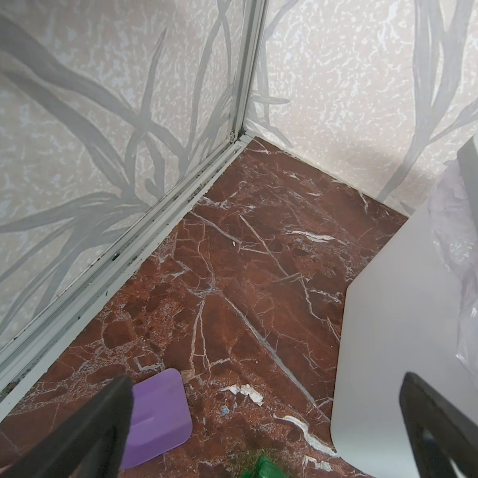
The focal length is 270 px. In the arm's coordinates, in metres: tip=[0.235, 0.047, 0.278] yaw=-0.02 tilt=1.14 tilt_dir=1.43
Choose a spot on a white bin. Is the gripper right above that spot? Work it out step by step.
White bin: at (403, 294)
Going straight down, the gripper lands at: (201, 438)
Error right in the picture ≈ 0.182 m
Error up in the picture ≈ 0.110 m
Picture right, in the arm's axes = (cos(yaw), sin(yaw)) = (cos(-0.02), sin(-0.02)) = (1.000, -0.020)
Picture up, in the arm's axes = (-sin(yaw), cos(yaw)) = (0.020, 1.000)
Move = error right × picture right + error up × picture up = 0.182 × (1.000, -0.020) + 0.110 × (0.020, 1.000) = (0.184, 0.106) m
New position = tip + move = (0.235, 0.047) + (0.184, 0.106) = (0.419, 0.153) m
Length of the move = √(0.184² + 0.106²) = 0.212 m
Lined up (within 0.02 m)? 0.212 ≥ 0.02, so no
